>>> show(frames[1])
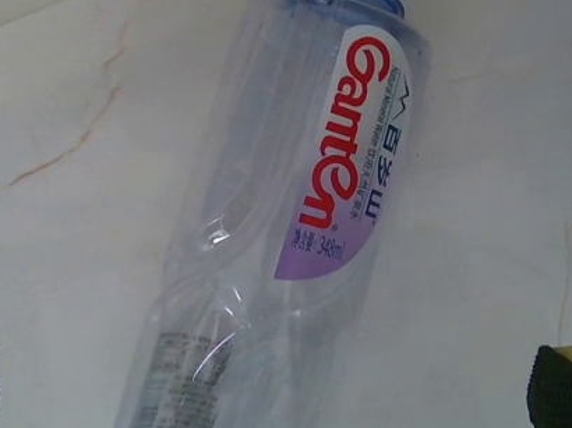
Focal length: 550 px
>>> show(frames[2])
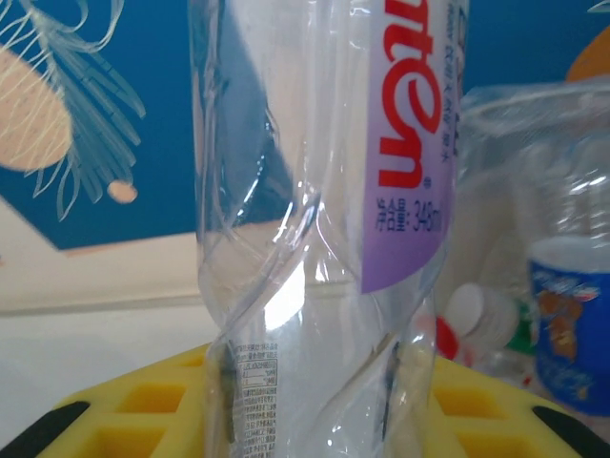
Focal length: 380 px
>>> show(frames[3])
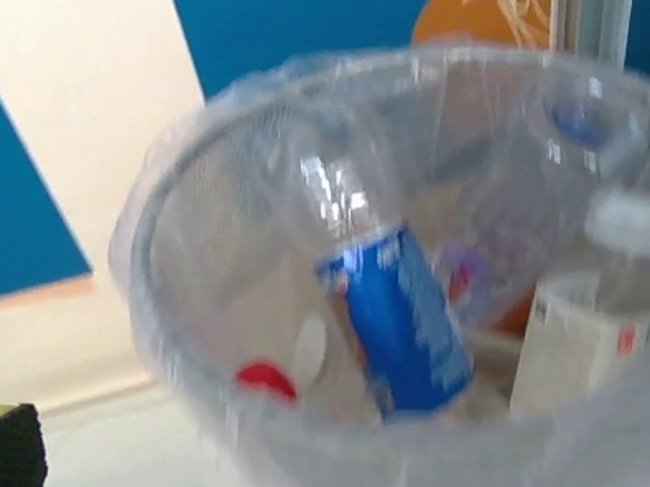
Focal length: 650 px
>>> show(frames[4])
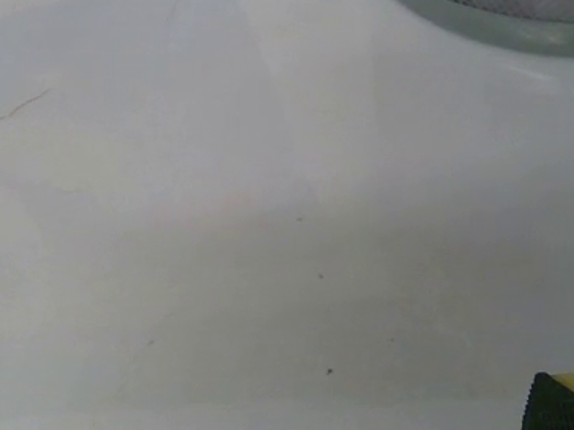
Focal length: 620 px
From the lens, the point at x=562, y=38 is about 8.5 inches away.
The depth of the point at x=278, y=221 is 9.0 inches.
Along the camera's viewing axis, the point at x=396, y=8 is 10.5 inches out.
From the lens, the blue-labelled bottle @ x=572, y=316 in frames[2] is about 7.1 inches away.
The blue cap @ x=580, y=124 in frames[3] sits 13.3 inches from the camera.
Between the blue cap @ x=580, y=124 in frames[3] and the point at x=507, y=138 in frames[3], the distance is 1.8 inches.
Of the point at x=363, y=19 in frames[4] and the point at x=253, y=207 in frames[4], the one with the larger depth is the point at x=363, y=19 in frames[4].
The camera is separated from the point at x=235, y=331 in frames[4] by 8.2 inches.
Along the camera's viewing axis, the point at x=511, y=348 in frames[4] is 7.4 inches out.
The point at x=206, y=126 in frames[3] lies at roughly 13.2 inches from the camera.
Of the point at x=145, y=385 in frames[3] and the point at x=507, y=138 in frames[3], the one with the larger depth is the point at x=145, y=385 in frames[3].
